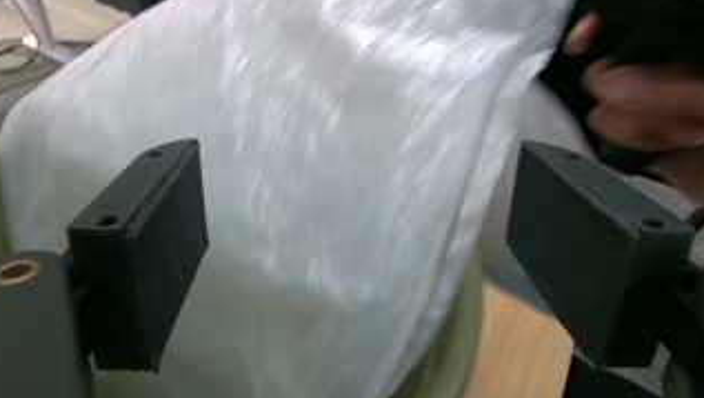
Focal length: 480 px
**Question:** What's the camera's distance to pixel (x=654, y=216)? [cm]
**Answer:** 8 centimetres.

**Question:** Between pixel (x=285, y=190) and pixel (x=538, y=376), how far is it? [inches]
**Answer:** 12 inches.

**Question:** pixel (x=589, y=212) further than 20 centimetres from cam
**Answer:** No.

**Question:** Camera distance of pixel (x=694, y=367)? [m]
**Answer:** 0.07 metres.

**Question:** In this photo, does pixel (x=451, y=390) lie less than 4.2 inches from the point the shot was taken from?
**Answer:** No.

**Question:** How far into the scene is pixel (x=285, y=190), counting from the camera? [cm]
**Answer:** 16 centimetres.

